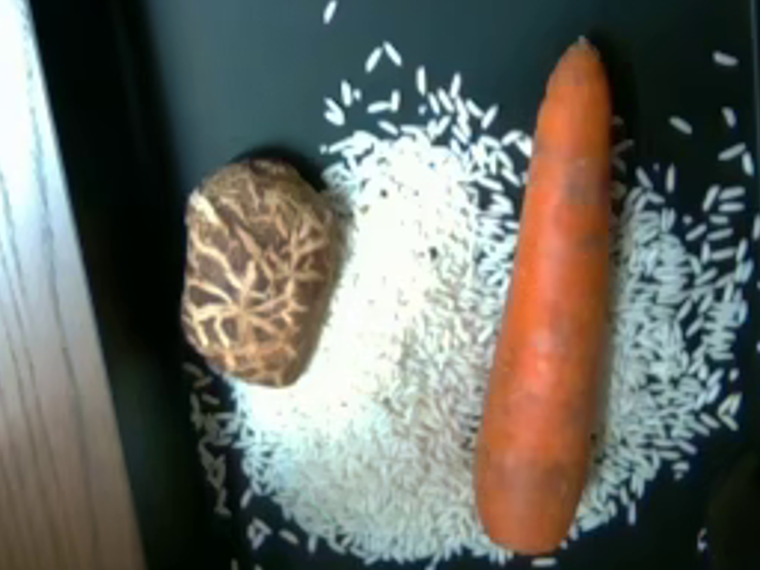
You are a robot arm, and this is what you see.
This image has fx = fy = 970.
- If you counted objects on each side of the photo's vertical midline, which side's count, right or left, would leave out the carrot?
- left
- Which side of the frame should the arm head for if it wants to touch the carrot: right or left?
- right
